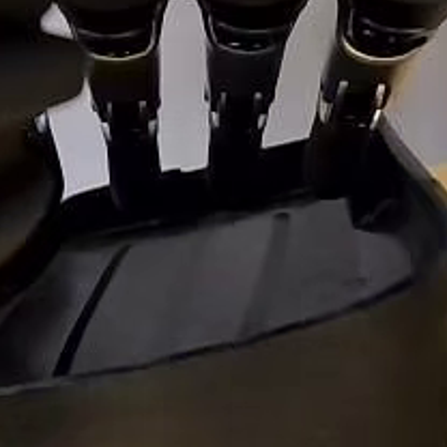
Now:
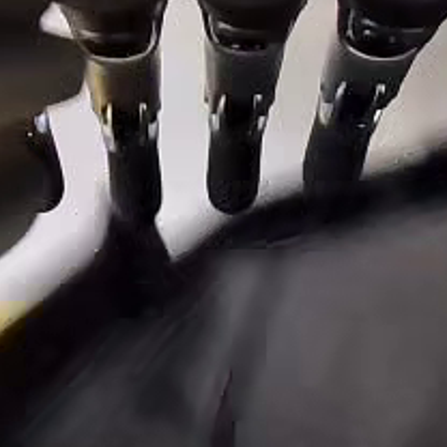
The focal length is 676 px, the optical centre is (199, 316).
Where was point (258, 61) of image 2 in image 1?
on the gripper
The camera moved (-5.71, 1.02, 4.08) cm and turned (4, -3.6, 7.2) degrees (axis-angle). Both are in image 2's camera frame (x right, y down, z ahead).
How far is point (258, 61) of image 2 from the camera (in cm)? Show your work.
Same point in image 1: it moves with the camera, so can't triangulate
Depth by eye: about 13.9 cm
